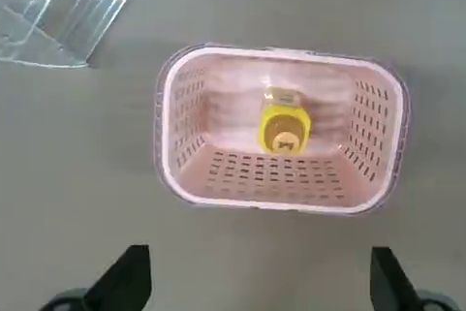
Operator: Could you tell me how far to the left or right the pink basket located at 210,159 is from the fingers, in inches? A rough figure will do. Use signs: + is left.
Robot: 4
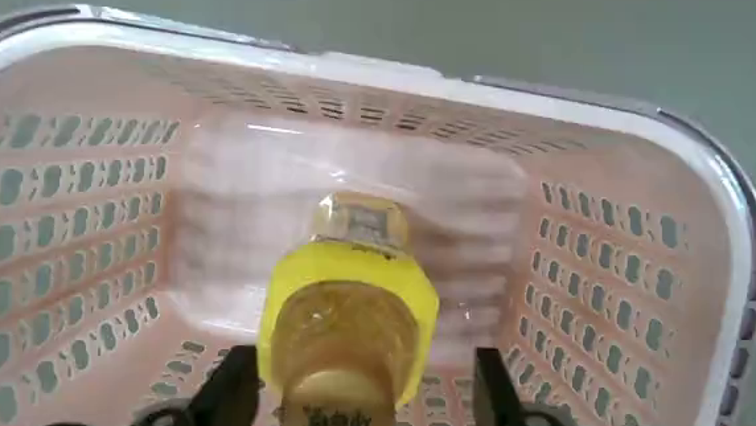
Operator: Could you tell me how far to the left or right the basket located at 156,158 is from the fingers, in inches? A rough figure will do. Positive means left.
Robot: 5
